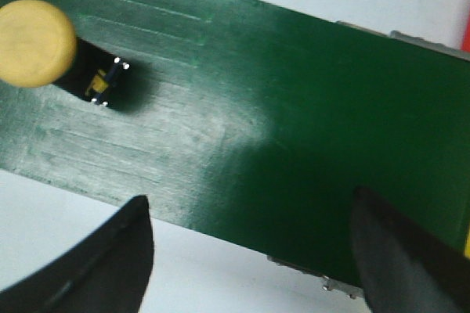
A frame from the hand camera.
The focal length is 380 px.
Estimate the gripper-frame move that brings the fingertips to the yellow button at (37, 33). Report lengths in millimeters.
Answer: 78 millimeters left, 50 millimeters up and 41 millimeters forward from the fingertips.
